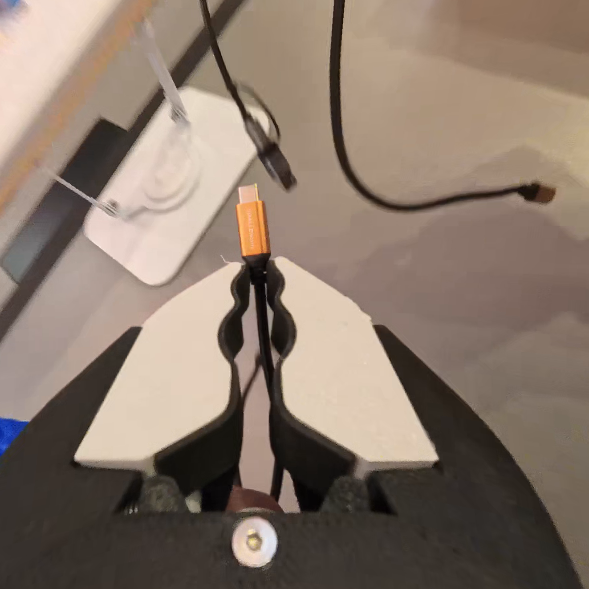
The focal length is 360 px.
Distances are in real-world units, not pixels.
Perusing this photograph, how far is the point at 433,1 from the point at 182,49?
310 millimetres

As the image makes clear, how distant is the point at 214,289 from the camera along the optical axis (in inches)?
4.19

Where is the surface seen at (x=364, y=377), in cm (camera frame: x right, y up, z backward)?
(1.5, -1.8, -8.1)

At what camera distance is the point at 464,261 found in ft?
0.95

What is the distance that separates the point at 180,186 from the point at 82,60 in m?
0.16

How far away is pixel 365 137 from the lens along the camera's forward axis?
1.140 feet

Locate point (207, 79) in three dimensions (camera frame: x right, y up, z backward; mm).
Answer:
(-112, 270, -439)

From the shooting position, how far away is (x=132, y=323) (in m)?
0.37

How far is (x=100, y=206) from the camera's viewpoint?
36.5 cm

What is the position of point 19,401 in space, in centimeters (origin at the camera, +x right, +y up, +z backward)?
(-32.1, -12.4, -38.4)

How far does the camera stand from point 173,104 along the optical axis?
38.9cm

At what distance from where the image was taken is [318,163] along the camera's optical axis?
355mm

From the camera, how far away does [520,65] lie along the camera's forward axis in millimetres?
322

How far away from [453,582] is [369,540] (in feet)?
0.04

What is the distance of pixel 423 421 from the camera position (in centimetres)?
7.3

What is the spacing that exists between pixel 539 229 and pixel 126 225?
398 mm

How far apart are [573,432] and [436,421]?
228mm
